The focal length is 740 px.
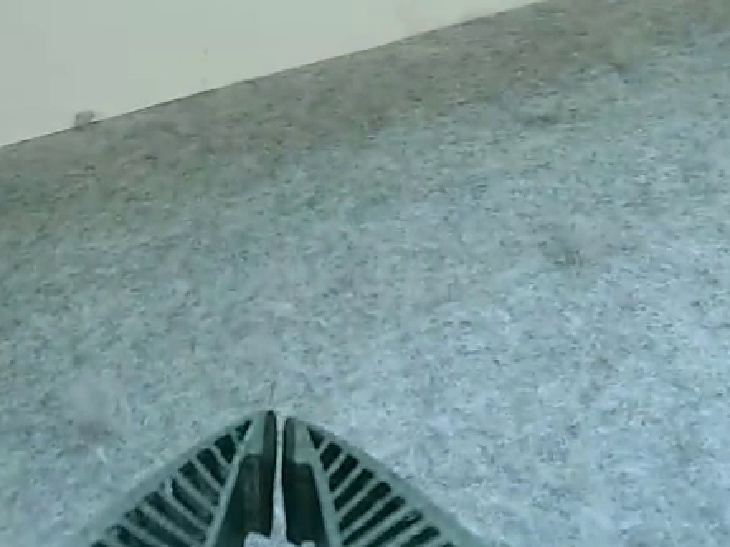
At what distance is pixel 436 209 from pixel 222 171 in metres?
0.112

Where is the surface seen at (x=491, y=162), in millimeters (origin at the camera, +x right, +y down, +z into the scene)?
(58, -51, 348)

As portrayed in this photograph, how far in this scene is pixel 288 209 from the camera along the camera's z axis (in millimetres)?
336

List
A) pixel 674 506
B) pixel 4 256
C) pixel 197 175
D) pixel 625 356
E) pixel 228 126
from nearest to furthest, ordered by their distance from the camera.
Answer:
pixel 674 506 < pixel 625 356 < pixel 4 256 < pixel 197 175 < pixel 228 126

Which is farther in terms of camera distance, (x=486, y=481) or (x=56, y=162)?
(x=56, y=162)

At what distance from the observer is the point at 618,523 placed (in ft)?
0.678

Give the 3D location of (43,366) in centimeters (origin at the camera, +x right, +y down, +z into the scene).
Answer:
(-12.1, 3.5, 27.6)

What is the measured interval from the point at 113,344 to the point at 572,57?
0.290 meters

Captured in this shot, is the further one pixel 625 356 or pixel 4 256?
pixel 4 256

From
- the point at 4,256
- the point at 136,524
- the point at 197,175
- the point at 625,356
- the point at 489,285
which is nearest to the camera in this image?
the point at 136,524

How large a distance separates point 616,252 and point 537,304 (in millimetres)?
43

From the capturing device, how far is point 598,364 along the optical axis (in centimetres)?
25.0

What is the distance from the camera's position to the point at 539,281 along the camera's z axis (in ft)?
0.932

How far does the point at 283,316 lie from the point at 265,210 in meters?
0.071

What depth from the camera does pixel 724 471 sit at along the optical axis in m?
0.216

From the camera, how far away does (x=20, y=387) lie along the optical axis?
26.9 cm

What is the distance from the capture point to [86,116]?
1.370ft

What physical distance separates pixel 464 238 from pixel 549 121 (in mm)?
99

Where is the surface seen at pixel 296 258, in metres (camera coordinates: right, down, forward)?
(-0.029, -0.006, 0.309)

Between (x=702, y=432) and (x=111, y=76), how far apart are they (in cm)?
34.0

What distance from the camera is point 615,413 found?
0.235 m

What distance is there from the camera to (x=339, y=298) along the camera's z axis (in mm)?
287

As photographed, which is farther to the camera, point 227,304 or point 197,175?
point 197,175
